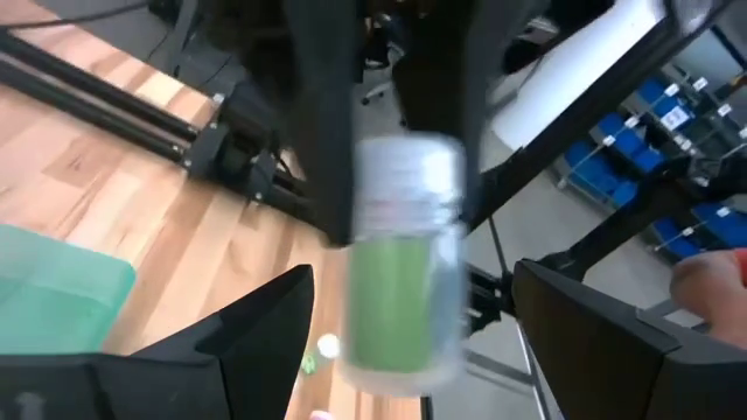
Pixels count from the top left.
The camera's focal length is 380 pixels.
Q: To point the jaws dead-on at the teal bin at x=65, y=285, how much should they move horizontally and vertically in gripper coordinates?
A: left by 32 cm, then down by 14 cm
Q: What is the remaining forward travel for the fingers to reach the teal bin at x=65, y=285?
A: ~23 cm
